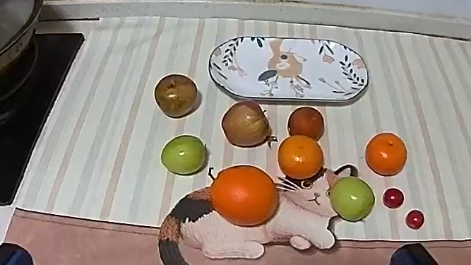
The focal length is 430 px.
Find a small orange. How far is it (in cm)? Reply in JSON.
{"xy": [300, 157], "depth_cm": 57.5}
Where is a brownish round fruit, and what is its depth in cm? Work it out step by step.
Location: (246, 123)
Edge pixels: (236, 103), (255, 146)
Apparent span = √((255 − 236)² + (146 − 103)²) = 47 px
Real span ≈ 6.8 cm
Distance = focal length × real span ÷ apparent span = 430 × 6.8 ÷ 47 = 62.2 cm
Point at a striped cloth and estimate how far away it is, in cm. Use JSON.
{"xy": [454, 150], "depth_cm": 62.2}
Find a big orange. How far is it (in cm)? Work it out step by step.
Location: (243, 196)
Edge pixels: (210, 196), (279, 196)
Apparent span = 279 − 210 = 69 px
Real span ≈ 8.5 cm
Distance = focal length × real span ÷ apparent span = 430 × 8.5 ÷ 69 = 53.0 cm
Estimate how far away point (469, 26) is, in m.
0.794
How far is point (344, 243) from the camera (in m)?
0.528
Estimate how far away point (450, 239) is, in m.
0.518
